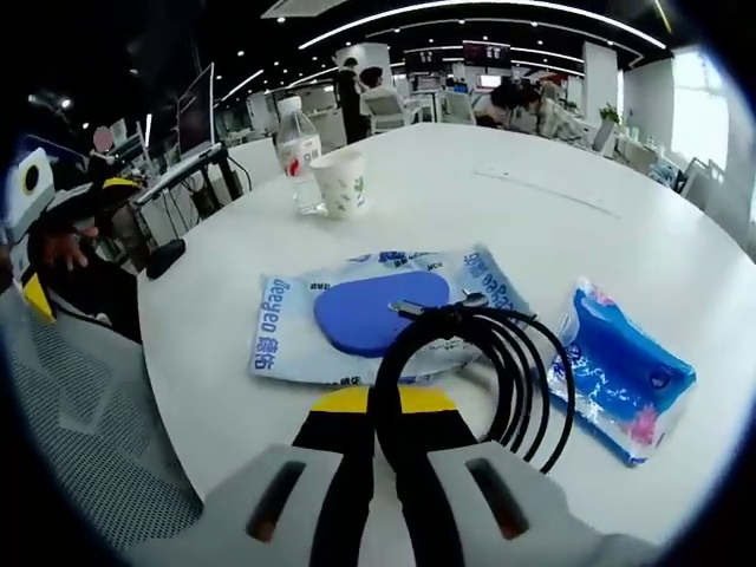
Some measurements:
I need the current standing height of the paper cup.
I'd say 0.080 m.
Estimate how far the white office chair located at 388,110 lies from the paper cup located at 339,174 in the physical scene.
Around 2.680 m, point to point.
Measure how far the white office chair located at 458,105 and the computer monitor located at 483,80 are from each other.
Around 0.817 m.
